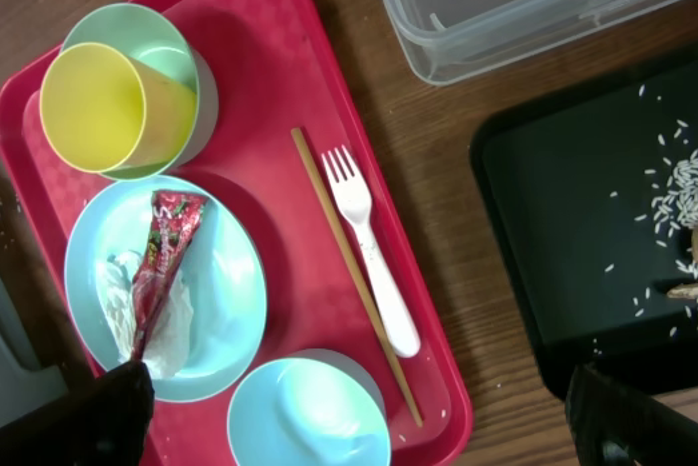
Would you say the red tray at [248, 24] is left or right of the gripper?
Left
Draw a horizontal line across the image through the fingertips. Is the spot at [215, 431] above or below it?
Below
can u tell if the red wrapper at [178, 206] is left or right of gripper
Left
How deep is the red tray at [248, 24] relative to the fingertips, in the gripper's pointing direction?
278 mm
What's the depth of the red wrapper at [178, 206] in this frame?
336 mm
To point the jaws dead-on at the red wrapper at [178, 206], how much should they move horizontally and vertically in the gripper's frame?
Left: 142 mm / down: 55 mm
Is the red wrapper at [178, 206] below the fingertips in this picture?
No
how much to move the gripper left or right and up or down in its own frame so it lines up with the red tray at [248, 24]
Left: 83 mm / up: 73 mm
